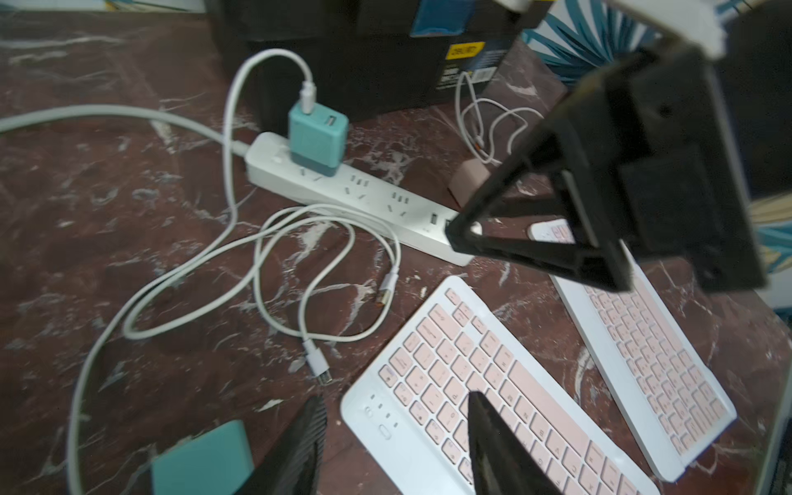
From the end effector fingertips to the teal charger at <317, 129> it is 18.5 cm.
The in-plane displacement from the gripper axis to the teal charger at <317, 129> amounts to 5.8 cm left and 6.7 cm up.
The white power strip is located 18.1 cm from the end effector's fingertips.
